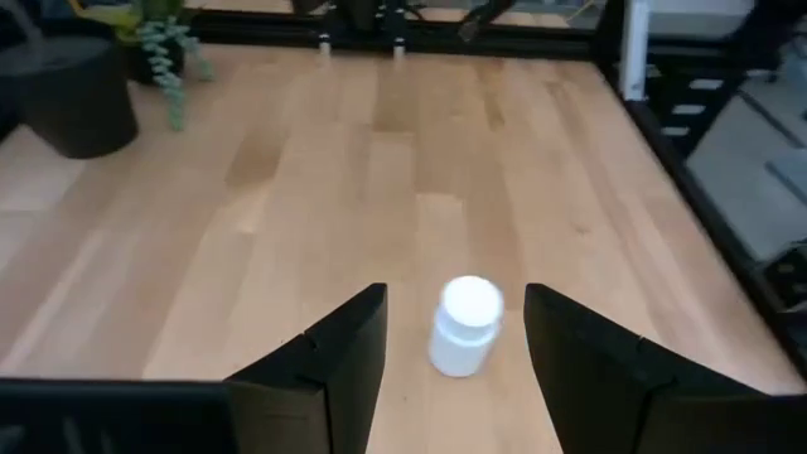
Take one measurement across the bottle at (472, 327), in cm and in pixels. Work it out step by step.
Actual size ≈ 3.9 cm
Edge pixels: (434, 321), (499, 332)
Size in pixels = √((499 − 434)² + (332 − 321)²) = 66 px
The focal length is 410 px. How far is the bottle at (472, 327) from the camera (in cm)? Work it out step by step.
Depth = focal length × actual size ÷ size in pixels = 410 × 3.9 ÷ 66 = 24.2 cm
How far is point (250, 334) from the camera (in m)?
0.292
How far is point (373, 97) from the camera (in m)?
0.508
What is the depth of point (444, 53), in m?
0.596
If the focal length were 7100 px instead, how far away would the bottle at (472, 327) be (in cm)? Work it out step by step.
Depth = focal length × actual size ÷ size in pixels = 7100 × 3.9 ÷ 66 = 419.5 cm
